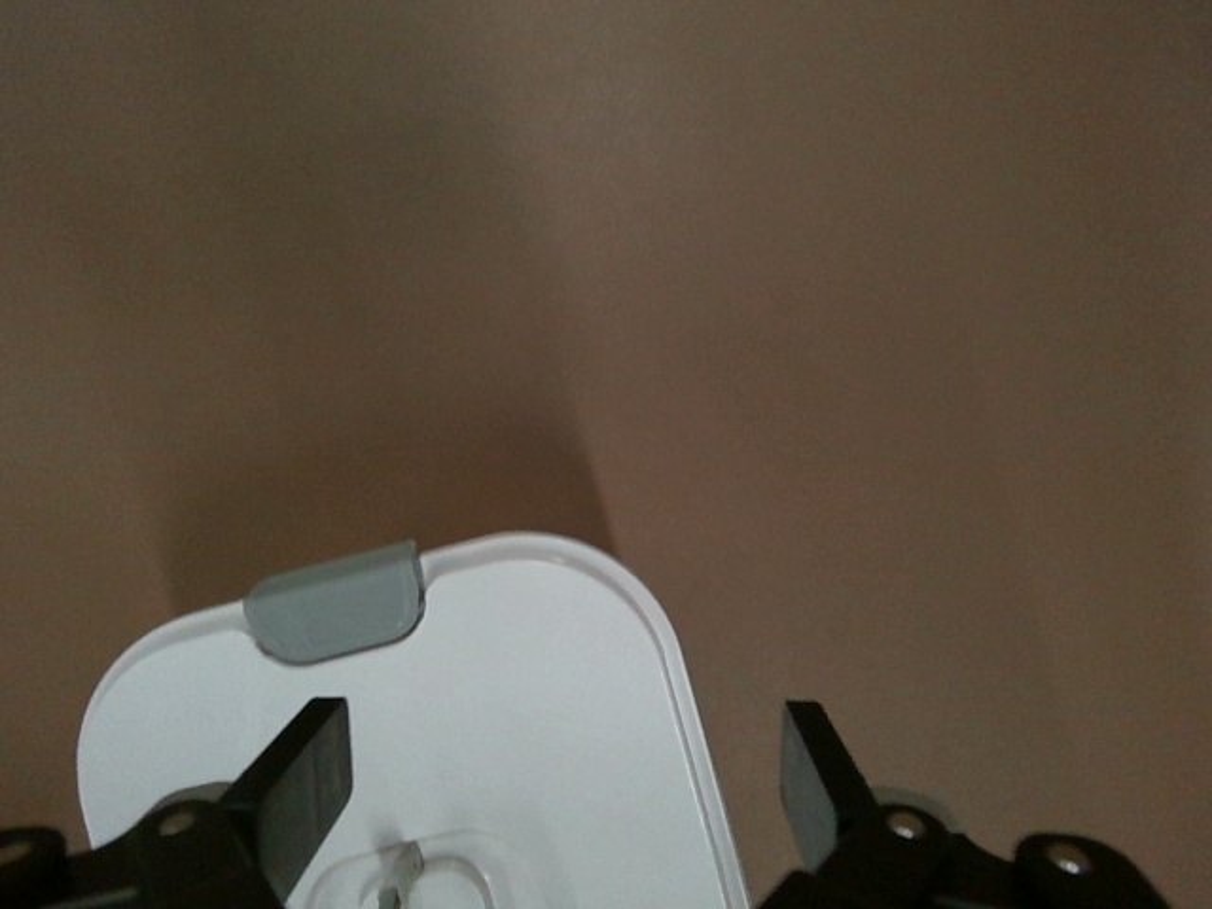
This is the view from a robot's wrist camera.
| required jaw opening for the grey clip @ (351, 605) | 3 cm |
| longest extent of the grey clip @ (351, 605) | 6 cm |
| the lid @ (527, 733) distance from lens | 27 cm |
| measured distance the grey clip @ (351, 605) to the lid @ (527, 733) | 8 cm |
